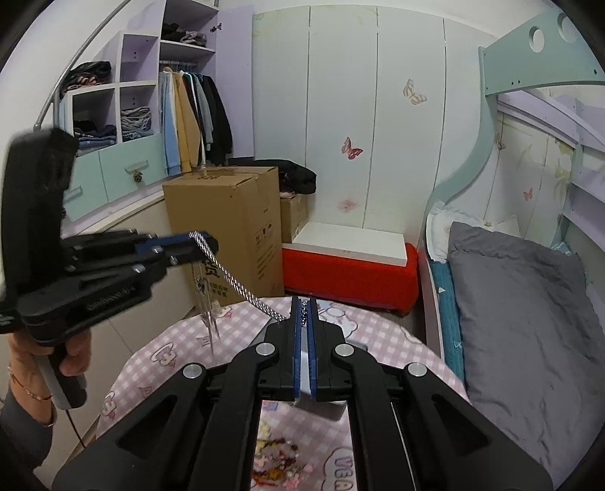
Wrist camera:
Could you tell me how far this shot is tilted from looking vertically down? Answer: 60°
